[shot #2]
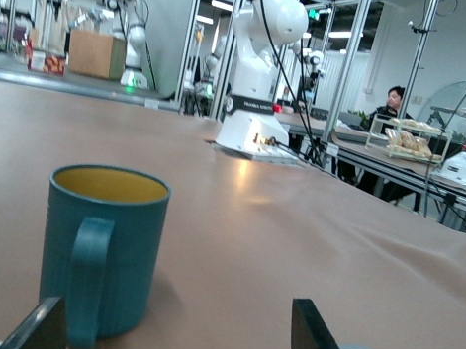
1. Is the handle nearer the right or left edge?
left
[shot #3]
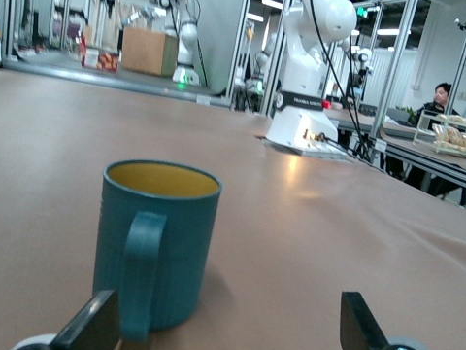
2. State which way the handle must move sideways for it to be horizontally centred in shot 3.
right
